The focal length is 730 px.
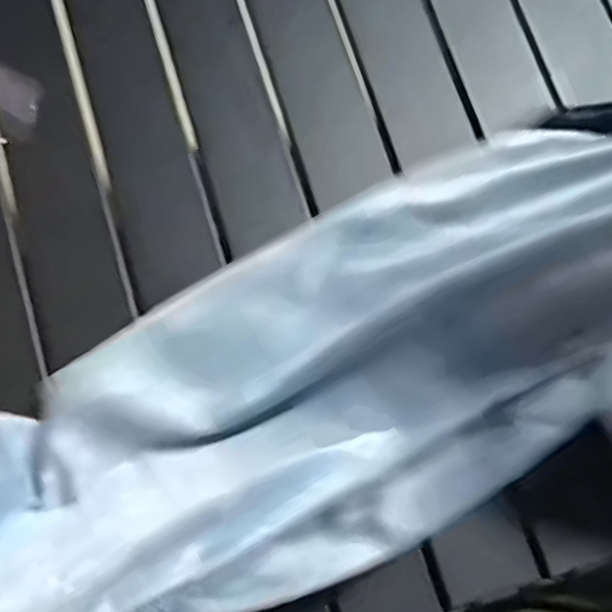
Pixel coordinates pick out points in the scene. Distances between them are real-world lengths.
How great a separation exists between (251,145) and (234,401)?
17.4 cm

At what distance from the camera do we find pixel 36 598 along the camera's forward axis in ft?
0.811

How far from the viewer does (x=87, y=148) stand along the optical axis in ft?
1.460

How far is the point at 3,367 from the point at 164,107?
189 millimetres

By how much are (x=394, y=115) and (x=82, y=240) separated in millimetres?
215

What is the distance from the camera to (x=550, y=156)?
371 mm

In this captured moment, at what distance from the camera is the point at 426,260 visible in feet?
1.262

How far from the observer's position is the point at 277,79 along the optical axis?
1.558ft

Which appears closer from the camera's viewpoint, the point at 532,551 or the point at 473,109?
the point at 532,551

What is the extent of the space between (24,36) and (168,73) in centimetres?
9.5

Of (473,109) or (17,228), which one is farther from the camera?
(473,109)

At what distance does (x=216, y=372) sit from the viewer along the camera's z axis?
1.242ft

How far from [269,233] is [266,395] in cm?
11.7

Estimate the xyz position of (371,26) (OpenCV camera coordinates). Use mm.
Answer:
(41, -182, 491)

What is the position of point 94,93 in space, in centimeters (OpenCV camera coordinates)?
(-13.5, -13.4, 45.8)

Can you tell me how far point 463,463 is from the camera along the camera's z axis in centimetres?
32.0

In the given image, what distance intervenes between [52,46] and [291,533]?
346 millimetres

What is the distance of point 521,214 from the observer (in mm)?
363

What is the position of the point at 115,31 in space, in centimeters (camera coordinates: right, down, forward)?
(-12.6, -17.7, 47.3)

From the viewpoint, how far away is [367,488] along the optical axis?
31.0cm
